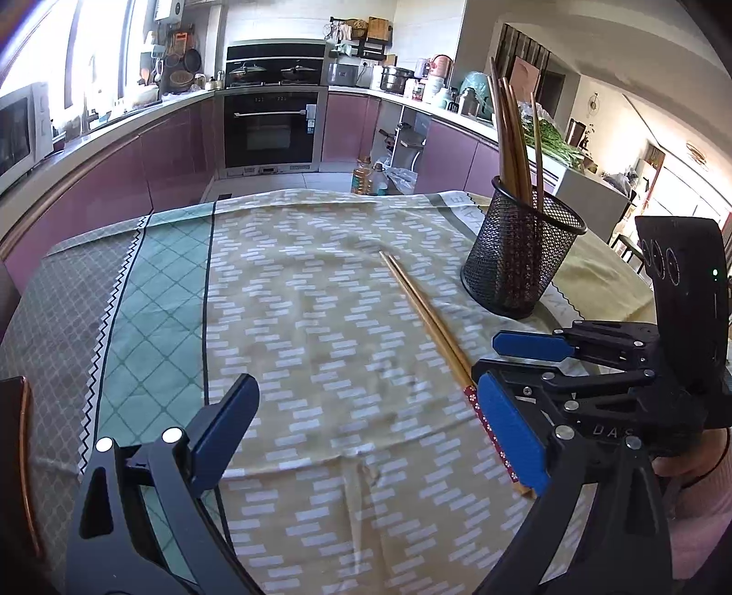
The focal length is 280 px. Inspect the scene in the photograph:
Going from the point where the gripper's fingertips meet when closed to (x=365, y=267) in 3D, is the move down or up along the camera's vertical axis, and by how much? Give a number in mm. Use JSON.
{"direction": "up", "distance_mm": 59}

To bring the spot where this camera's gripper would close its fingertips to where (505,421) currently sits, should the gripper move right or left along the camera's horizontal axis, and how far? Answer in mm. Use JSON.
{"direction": "right", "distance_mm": 47}

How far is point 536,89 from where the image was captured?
2530 millimetres

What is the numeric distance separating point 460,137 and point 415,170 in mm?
636

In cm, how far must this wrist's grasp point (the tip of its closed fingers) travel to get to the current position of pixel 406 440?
4.9

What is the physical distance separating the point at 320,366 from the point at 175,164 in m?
1.445

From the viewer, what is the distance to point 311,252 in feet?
0.783

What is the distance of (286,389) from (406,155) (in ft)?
5.818

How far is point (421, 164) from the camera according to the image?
1385 mm

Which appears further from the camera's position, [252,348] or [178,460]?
[252,348]

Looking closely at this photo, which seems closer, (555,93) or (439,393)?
(439,393)

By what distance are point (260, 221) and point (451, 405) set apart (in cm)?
23.6

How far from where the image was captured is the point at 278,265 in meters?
0.223

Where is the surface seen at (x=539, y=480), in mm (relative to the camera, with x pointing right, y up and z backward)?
(46, -50, -53)

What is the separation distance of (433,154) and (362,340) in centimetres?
133.1

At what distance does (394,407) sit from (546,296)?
20.9cm

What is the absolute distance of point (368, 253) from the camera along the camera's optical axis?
10.03 inches

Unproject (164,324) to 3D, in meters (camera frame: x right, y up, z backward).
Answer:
(-0.145, -0.020, -0.161)

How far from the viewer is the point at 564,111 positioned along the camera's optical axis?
9.251 feet

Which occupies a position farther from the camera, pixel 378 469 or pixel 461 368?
pixel 461 368

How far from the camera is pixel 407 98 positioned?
5.366ft

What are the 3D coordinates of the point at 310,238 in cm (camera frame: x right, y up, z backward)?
(-5.4, 5.4, -25.9)

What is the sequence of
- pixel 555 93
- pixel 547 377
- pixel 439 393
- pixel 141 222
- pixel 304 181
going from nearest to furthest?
pixel 547 377, pixel 439 393, pixel 141 222, pixel 304 181, pixel 555 93

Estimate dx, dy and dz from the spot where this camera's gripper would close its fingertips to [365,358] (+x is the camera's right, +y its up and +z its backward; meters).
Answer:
(-0.002, -0.004, -0.044)

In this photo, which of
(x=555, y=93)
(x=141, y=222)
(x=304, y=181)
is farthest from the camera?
(x=555, y=93)

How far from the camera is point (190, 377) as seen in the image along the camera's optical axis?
0.140 metres

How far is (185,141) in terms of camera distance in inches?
45.16
